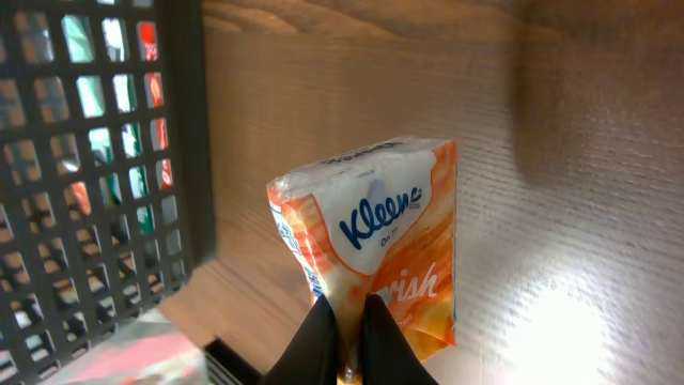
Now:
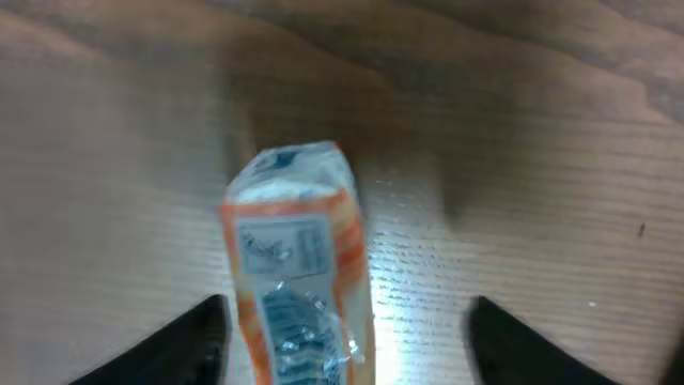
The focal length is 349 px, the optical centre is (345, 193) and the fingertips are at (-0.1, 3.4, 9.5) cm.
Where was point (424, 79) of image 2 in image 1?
[597, 32]
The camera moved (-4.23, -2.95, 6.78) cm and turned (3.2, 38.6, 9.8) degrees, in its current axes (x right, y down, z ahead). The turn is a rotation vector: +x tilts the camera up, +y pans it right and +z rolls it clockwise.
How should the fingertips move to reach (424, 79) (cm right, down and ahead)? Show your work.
Same point in image 1: (597, 32)
Lens distortion: small
Corrected for the turn = (597, 32) rotated by (-3.2, -38.6, -9.8) degrees = (305, 66)
Disparity in x = 305 - 424 = -119 px
Pixels from centre = 305 - 345 = -40 px
Depth = (focal length * move right - pixels from centre * move ahead) / disparity = (349 * (-4.23) - (-40) * 6.78) / (-119) = (-1476.27 - (-271.2)) / (-119) = -1205.07 / (-119) = 10.1 cm
Right of the camera = (x - centre x) * depth / focal length = (424 - 345) * 10.1 / 349 = 2.3 cm
Down from the camera = (y - centre y) * depth / focal length = (79 - 193) * 10.1 / 349 = -3.3 cm
Offset = (right, down, depth) - fingertips = (2.3, -3.3, 10.1) - (-0.1, 3.4, 9.5) = (2.4, -6.7, 0.6) cm
Would closing now pinch that exact spot? no
